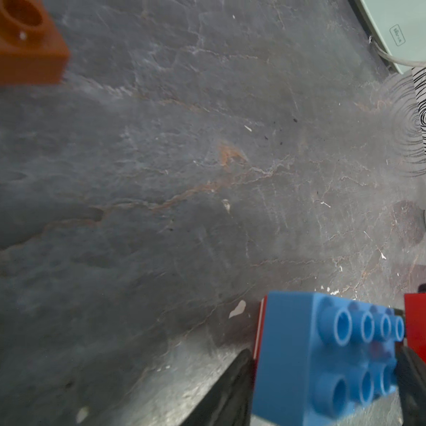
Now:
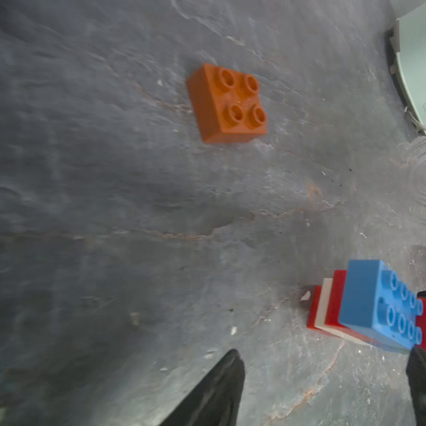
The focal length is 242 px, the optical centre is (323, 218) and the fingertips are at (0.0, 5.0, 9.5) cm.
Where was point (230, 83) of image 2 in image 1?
out of view
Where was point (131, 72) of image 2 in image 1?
out of view
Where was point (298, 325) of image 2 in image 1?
[228, 354]
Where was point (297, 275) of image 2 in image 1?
[216, 283]
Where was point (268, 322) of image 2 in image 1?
[166, 370]
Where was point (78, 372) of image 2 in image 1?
out of view
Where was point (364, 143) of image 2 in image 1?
[314, 84]
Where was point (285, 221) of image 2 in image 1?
[179, 210]
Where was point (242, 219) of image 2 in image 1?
[69, 224]
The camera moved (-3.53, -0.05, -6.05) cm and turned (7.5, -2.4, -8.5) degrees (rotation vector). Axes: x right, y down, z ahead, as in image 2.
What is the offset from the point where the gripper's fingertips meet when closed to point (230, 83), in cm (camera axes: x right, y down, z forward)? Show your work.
Same point in image 1: out of view, so can't triangulate
Depth ≈ 12.6 cm
Right of the camera ≈ -4.9 cm
Down from the camera ≈ -6.6 cm
From the fingertips = (right, down, depth) - fingertips = (-4.9, -6.6, 12.6) - (0.0, 5.0, 9.5) = (-4.9, -11.6, 3.1) cm
If I closed now, would that point be between the fingertips? no
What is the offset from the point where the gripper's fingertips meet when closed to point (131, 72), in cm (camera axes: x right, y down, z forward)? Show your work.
Same point in image 1: out of view, so can't triangulate
Depth ≈ 10.8 cm
Right of the camera ≈ -8.6 cm
Down from the camera ≈ -6.2 cm
From the fingertips = (right, down, depth) - fingertips = (-8.6, -6.2, 10.8) - (0.0, 5.0, 9.5) = (-8.6, -11.2, 1.3) cm
If I closed now, would that point be between the fingertips? no
